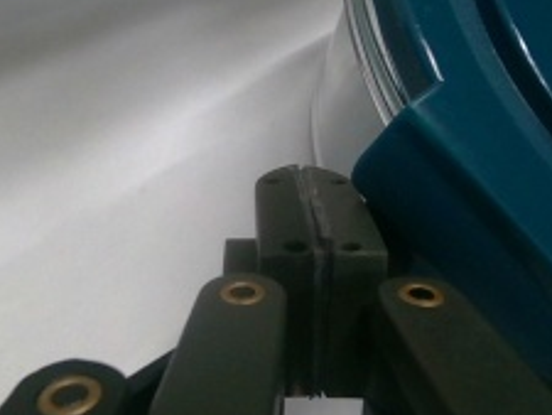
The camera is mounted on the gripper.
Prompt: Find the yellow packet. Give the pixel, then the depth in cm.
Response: This photo doesn't show any yellow packet.

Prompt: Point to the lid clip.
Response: (445, 227)

